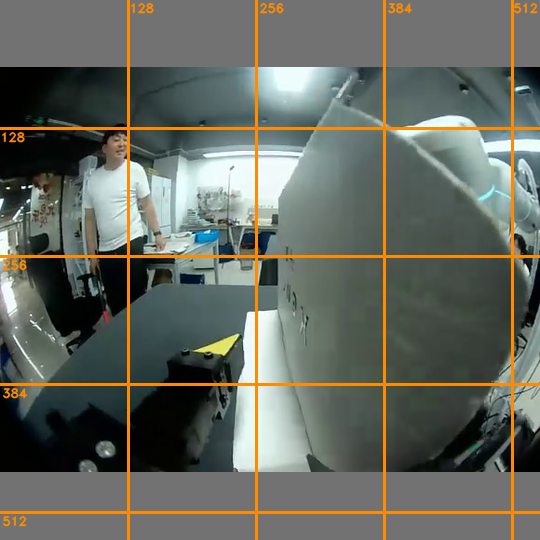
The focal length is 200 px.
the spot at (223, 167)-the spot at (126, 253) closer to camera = The spot at (126, 253)
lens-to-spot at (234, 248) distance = 4.2 m
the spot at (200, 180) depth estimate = 4.3 m
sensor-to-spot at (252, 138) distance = 3.7 m
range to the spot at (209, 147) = 3.7 m
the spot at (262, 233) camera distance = 4.2 m
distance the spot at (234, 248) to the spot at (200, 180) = 2.0 m
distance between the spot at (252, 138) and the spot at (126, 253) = 3.9 m
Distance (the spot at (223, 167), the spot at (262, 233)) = 2.0 m
